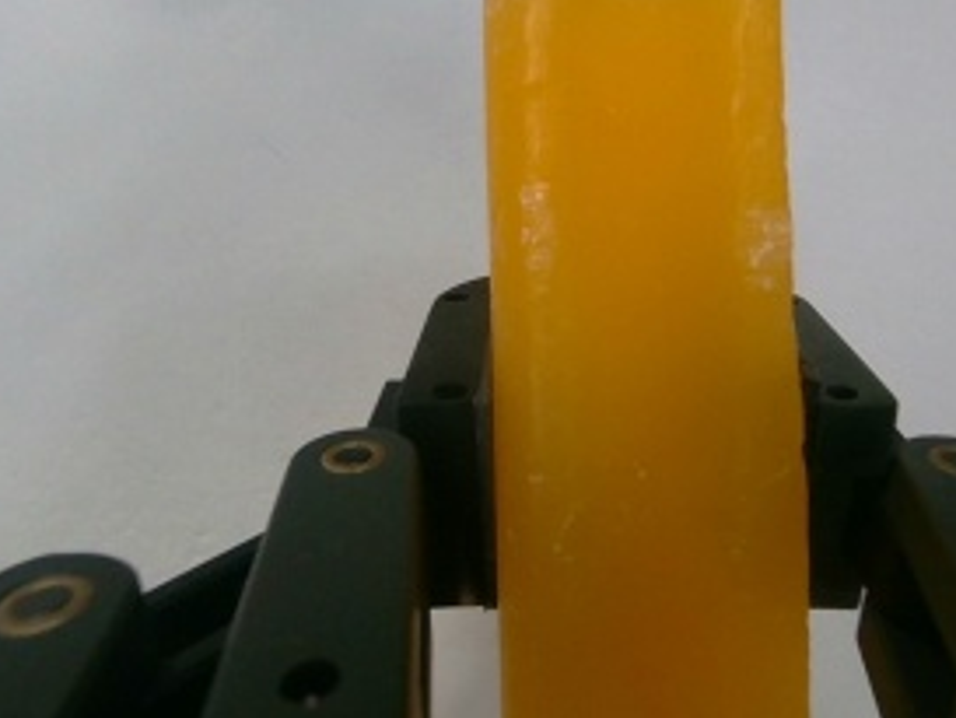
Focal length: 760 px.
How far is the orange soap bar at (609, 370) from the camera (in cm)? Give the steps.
Real size ≈ 3.3 cm
Endpoints: (495, 373), (796, 367)
Size in the image = √((796 − 495)² + (373 − 367)²) = 301 px
Depth = focal length × real size / size in the image = 760 × 3.3 / 301 = 8.3 cm
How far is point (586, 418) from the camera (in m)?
0.082
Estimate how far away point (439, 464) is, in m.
0.083
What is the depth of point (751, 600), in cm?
8.1
